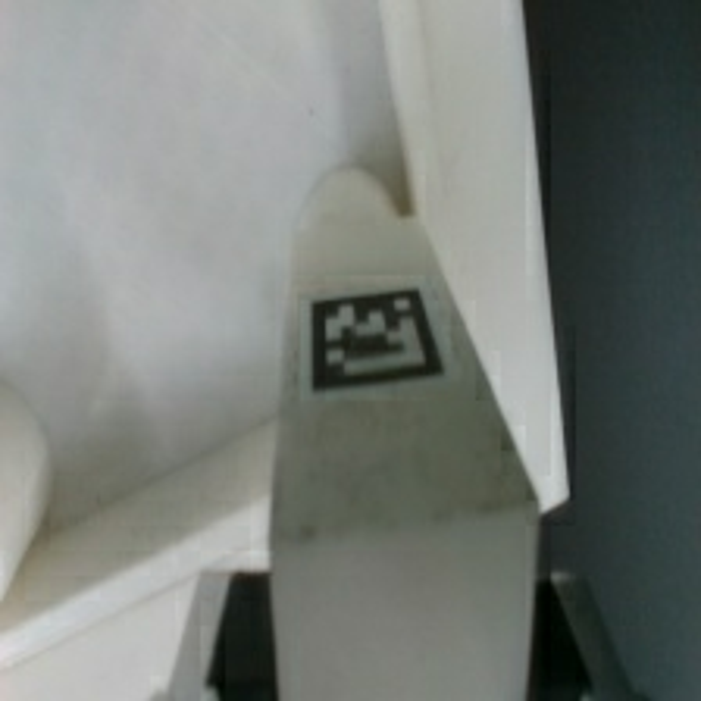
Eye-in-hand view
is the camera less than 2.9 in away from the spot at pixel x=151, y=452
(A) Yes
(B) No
B
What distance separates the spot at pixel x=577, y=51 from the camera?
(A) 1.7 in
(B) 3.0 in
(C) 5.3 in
C
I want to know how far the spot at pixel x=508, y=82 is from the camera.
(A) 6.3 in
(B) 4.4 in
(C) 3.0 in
B
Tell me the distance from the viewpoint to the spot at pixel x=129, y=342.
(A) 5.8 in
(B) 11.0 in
A
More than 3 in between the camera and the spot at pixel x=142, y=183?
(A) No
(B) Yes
B
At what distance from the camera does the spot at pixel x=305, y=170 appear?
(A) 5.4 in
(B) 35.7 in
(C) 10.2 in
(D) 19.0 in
A
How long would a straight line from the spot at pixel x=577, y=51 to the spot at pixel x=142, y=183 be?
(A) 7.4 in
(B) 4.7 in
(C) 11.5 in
B
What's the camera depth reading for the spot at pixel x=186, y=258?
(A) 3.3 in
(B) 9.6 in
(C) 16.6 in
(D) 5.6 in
D
